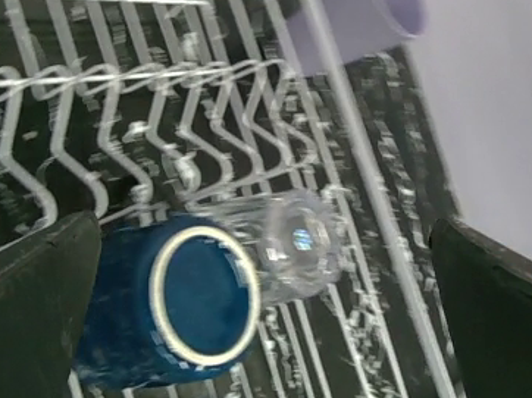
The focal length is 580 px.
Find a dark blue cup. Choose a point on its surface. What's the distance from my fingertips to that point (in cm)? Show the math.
Where the fingertips would meet: pixel (266, 228), depth ≈ 14.9 cm
Dark blue cup: pixel (169, 304), depth ≈ 27.5 cm
Ahead = object depth - fingertip depth = 27.5 - 14.9 = 12.6 cm
Right of the fingertips ≈ -4.8 cm
Down from the fingertips ≈ 5.3 cm
Distance = sqrt(ahead^2 + right^2 + down^2) = sqrt(12.6^2 + (-4.8)^2 + 5.3^2) = 14.5 cm
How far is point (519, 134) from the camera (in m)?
0.767
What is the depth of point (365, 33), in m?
0.514
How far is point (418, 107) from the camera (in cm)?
74.6
